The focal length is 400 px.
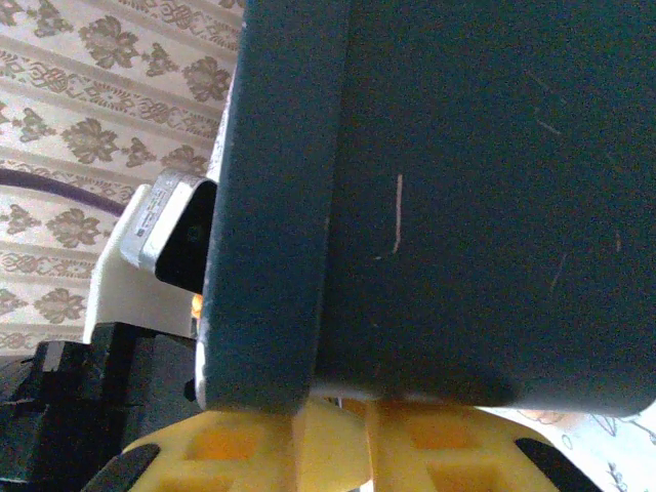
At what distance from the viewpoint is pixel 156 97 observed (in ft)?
1.979

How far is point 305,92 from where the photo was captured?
0.198ft

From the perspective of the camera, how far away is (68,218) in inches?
24.10

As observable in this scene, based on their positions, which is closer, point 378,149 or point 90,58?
point 378,149

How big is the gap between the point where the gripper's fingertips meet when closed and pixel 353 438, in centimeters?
1.9

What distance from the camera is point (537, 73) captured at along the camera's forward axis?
66mm

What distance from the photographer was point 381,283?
2.43 inches

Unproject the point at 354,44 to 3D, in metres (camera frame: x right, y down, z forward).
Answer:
(0.004, -0.032, 0.063)

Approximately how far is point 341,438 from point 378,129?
0.261ft

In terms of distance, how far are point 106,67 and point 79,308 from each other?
39.1cm

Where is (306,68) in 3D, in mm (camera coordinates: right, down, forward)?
(-4, -27, 61)

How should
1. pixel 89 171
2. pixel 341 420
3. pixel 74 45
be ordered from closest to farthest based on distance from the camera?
pixel 341 420
pixel 74 45
pixel 89 171

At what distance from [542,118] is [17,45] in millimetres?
667

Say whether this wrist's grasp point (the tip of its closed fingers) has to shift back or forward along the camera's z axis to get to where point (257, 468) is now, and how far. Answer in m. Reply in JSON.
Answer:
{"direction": "back", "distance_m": 0.035}

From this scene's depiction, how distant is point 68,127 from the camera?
0.568 m

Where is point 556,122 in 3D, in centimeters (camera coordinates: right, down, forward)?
(3.8, -2.1, 6.6)

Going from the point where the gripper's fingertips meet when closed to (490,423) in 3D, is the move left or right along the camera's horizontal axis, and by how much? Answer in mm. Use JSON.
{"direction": "right", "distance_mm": 26}

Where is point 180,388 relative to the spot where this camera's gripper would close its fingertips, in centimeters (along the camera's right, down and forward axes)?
(-4.2, 0.4, 1.6)

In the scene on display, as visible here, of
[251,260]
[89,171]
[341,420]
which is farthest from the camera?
[89,171]

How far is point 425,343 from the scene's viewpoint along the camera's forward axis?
0.063 meters

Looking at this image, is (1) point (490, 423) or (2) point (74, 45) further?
(2) point (74, 45)

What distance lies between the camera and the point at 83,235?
0.632 m

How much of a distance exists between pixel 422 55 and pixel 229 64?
646 millimetres

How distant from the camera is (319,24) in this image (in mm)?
62

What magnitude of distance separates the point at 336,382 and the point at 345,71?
50mm

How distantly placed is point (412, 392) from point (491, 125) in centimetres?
4.7

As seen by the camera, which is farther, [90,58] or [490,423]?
[90,58]
